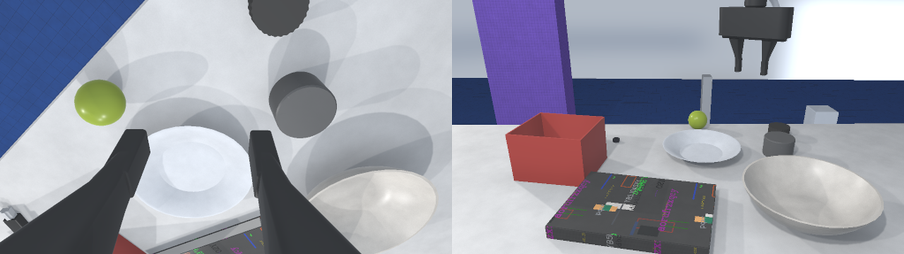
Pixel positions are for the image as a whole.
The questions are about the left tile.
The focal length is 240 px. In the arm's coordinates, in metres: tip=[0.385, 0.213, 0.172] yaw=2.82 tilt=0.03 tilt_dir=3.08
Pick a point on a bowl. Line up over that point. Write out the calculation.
Bowl: at (376, 205)
Going straight down, the gripper lands at: (206, 55)
Gap right in the image ≈ 0.240 m
Gap up in the image ≈ -0.213 m
Image right, in the arm's axes = (cos(yaw), sin(yaw)) = (cos(2.82), sin(2.82)) = (-0.949, 0.316)
Image up, in the arm's axes = (-sin(yaw), cos(yaw)) = (-0.316, -0.949)
Move = gap right * image right + gap up * image up = 0.240 * (-0.949, 0.316) + (-0.213) * (-0.316, -0.949) = (-0.160, 0.278) m
Goal = tip + move = (0.385, 0.213) + (-0.160, 0.278) = (0.225, 0.491) m
Distance to move = sqrt((-0.160)^2 + 0.278^2) = 0.321 m
Already lined up (within 0.02 m)? 0.321 >= 0.02, so no
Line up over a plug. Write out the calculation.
Plug: at (13, 218)
Going straight down, the gripper lands at: (206, 55)
Gap right in the image ≈ -0.263 m
Gap up in the image ≈ -0.218 m
Image right, in the arm's axes = (cos(yaw), sin(yaw)) = (cos(2.82), sin(2.82)) = (-0.949, 0.316)
Image up, in the arm's axes = (-sin(yaw), cos(yaw)) = (-0.316, -0.949)
Move = gap right * image right + gap up * image up = -0.263 * (-0.949, 0.316) + (-0.218) * (-0.316, -0.949) = (0.318, 0.124) m
Goal = tip + move = (0.385, 0.213) + (0.318, 0.124) = (0.703, 0.337) m
Distance to move = sqrt(0.318^2 + 0.124^2) = 0.341 m
Already lined up (within 0.02 m)? 0.341 >= 0.02, so no
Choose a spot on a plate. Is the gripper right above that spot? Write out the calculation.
Plate: at (194, 172)
Going straight down, the gripper lands at: (206, 55)
Gap right in the image ≈ -0.018 m
Gap up in the image ≈ -0.144 m
Image right, in the arm's axes = (cos(yaw), sin(yaw)) = (cos(2.82), sin(2.82)) = (-0.949, 0.316)
Image up, in the arm's axes = (-sin(yaw), cos(yaw)) = (-0.316, -0.949)
Move = gap right * image right + gap up * image up = -0.018 * (-0.949, 0.316) + (-0.144) * (-0.316, -0.949) = (0.063, 0.131) m
Goal = tip + move = (0.385, 0.213) + (0.063, 0.131) = (0.448, 0.344) m
Distance to move = sqrt(0.063^2 + 0.131^2) = 0.145 m
Lined up (within 0.02 m)? 0.145 >= 0.02, so no
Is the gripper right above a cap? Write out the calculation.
Cap: at (277, 15)
Going straight down, the gripper lands at: (206, 55)
Gap right in the image ≈ 0.058 m
Gap up in the image ≈ 0.039 m
Image right, in the arm's axes = (cos(yaw), sin(yaw)) = (cos(2.82), sin(2.82)) = (-0.949, 0.316)
Image up, in the arm's axes = (-sin(yaw), cos(yaw)) = (-0.316, -0.949)
Move = gap right * image right + gap up * image up = 0.058 * (-0.949, 0.316) + 0.039 * (-0.316, -0.949) = (-0.067, -0.019) m
Goal = tip + move = (0.385, 0.213) + (-0.067, -0.019) = (0.318, 0.194) m
Distance to move = sqrt((-0.067)^2 + (-0.019)^2) = 0.070 m
Lined up (within 0.02 m)? 0.070 >= 0.02, so no
